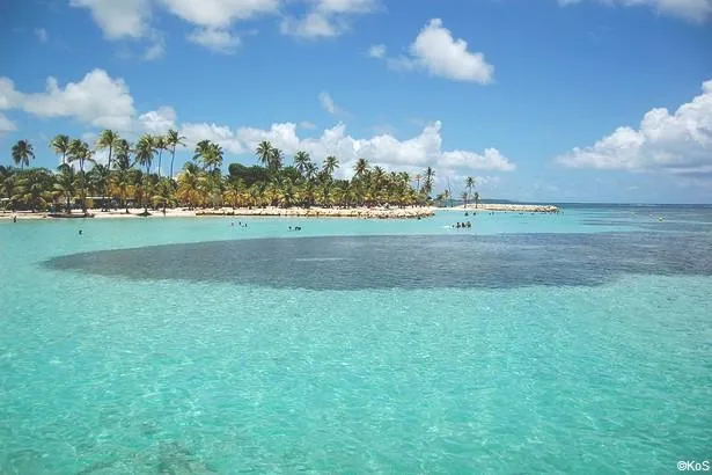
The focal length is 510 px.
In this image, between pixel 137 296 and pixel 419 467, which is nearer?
pixel 419 467

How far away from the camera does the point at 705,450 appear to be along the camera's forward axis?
10.1 m

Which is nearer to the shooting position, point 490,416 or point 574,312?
point 490,416

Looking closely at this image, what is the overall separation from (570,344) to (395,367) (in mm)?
6491

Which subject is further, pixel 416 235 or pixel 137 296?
pixel 416 235

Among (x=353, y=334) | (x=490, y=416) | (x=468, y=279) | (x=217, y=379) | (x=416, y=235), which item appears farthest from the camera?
(x=416, y=235)

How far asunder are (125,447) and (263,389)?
3871 mm

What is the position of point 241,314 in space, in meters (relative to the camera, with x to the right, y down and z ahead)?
(-4.78, 3.21, 21.34)

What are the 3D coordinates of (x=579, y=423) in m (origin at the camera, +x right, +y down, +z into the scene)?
(4.93, 4.10, 11.30)

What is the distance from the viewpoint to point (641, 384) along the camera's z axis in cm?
1362

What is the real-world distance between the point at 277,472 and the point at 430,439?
3255 mm

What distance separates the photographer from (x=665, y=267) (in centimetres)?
3759

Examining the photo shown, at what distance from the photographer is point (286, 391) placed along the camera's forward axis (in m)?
13.2

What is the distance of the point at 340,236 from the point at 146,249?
2429 centimetres

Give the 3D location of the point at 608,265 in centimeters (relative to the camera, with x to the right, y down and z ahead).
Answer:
(1891, 213, 3838)

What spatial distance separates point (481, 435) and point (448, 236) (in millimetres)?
57131

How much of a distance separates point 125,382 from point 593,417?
11660 mm

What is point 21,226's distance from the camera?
77.2 meters

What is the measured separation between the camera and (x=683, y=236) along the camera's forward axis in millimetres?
71375

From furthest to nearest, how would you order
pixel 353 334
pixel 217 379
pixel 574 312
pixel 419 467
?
pixel 574 312
pixel 353 334
pixel 217 379
pixel 419 467

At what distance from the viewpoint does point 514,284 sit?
96.7 ft

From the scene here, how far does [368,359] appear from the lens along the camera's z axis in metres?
15.6

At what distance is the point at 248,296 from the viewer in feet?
83.0
